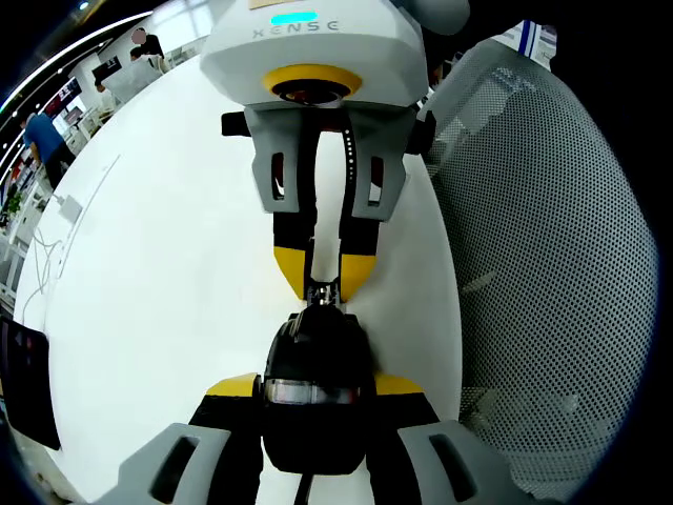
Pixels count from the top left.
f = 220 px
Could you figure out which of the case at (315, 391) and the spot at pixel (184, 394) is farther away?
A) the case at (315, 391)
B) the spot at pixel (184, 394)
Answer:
B) the spot at pixel (184, 394)
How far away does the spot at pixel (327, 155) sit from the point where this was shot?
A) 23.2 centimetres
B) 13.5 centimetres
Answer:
A) 23.2 centimetres
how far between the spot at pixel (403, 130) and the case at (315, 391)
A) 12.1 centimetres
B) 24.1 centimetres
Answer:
A) 12.1 centimetres
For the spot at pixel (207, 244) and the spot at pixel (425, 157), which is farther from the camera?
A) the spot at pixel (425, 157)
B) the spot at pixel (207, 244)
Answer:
A) the spot at pixel (425, 157)
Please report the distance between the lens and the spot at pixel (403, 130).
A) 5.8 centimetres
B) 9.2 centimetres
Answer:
B) 9.2 centimetres
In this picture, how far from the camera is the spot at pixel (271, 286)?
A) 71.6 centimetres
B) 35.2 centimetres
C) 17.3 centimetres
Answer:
C) 17.3 centimetres
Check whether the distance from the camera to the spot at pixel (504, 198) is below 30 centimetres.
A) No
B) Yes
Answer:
B) Yes
